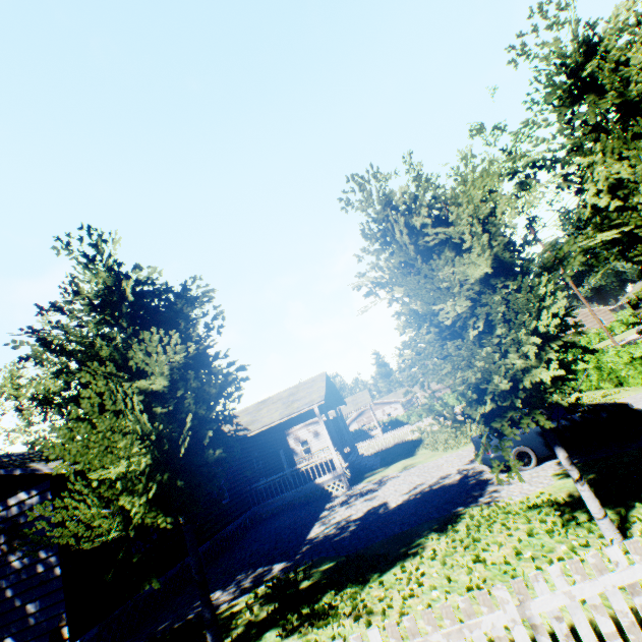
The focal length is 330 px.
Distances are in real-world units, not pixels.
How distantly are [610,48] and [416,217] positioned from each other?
450cm

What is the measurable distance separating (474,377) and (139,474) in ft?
18.9

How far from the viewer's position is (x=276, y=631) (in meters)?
5.40

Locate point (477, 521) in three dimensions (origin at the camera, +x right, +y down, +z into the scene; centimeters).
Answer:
(342, 437, 707)

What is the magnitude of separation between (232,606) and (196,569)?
8.03 ft

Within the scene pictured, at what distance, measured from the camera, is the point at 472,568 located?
5.43 metres

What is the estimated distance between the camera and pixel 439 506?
918 cm

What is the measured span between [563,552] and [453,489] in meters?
5.52

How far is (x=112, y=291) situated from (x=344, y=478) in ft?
44.5

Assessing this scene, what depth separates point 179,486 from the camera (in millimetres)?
5284

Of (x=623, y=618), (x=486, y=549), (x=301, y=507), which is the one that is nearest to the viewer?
(x=623, y=618)

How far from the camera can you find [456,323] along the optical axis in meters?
5.99

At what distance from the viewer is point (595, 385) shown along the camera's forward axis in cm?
2032

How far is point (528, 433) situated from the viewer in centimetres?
993

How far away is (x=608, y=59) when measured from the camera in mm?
5760

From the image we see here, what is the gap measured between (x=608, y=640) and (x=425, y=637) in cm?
178

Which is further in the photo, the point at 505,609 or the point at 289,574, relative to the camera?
the point at 289,574

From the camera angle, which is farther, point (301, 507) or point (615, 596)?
point (301, 507)

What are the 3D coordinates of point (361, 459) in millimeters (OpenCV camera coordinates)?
(2452, 8324, 19552)

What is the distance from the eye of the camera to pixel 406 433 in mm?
32159

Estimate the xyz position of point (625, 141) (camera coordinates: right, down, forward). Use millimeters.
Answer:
(5867, -3452, 6255)

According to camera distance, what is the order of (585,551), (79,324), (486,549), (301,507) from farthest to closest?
(301,507) > (79,324) > (486,549) > (585,551)

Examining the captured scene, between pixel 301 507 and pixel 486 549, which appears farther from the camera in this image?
pixel 301 507
